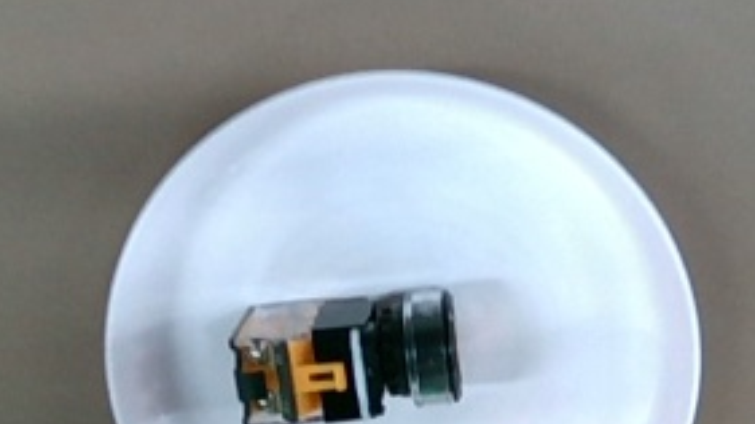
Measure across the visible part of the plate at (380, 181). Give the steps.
Real size ~ 18.3 cm
Edges: (108, 352), (697, 352)
Size in pixels = 697 - 108 = 589 px
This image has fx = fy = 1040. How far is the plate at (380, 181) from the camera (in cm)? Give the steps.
Depth = focal length * real size / size in pixels = 1040 * 18.3 / 589 = 32.3 cm
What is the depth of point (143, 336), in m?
0.328
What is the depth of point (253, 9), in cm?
32.2
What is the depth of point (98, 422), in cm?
34.8
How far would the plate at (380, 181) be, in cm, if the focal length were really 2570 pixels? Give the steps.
Depth = focal length * real size / size in pixels = 2570 * 18.3 / 589 = 79.8 cm
